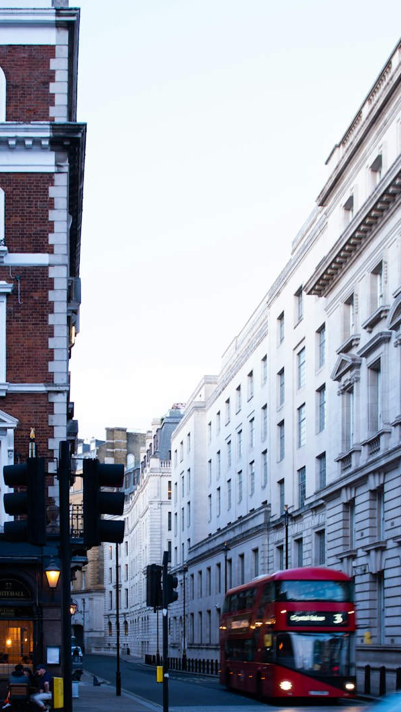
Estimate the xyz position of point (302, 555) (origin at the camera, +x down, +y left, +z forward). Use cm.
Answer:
(929, -473, 5451)

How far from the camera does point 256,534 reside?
211 ft

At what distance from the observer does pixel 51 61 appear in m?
29.2

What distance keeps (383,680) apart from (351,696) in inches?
119

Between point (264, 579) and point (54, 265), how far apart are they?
10.3 m

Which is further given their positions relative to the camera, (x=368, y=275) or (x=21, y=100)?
(x=368, y=275)

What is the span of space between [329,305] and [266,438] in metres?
16.0

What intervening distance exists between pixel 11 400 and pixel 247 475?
43192 millimetres

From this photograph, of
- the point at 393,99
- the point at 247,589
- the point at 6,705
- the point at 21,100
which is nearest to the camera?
the point at 6,705

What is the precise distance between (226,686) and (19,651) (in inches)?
643

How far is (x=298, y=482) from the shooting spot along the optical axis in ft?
185

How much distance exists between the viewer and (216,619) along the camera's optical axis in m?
77.1

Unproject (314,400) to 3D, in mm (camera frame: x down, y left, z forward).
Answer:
(2013, -5143, 53309)

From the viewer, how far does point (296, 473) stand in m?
56.9

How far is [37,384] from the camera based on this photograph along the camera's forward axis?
27.7m

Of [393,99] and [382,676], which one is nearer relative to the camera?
[382,676]

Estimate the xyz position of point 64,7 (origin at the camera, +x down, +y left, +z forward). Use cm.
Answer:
(-850, 331, 2953)

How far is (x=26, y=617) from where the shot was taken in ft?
87.5

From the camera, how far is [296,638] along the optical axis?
2950 cm

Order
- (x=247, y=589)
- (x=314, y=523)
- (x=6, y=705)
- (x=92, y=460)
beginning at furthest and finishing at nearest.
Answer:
(x=314, y=523) → (x=247, y=589) → (x=6, y=705) → (x=92, y=460)

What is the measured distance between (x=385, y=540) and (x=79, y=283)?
13.8m

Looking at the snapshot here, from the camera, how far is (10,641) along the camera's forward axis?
26726 mm
